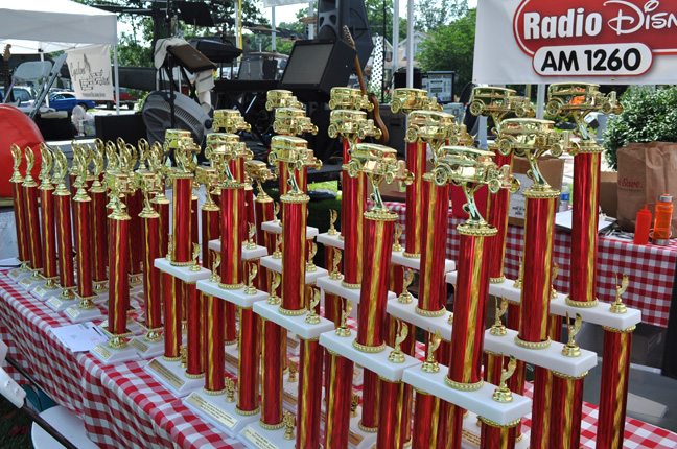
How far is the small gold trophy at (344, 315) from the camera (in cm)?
84.7
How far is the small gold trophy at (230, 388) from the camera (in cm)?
107.5
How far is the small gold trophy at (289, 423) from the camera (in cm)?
96.0
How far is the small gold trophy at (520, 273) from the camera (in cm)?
93.8
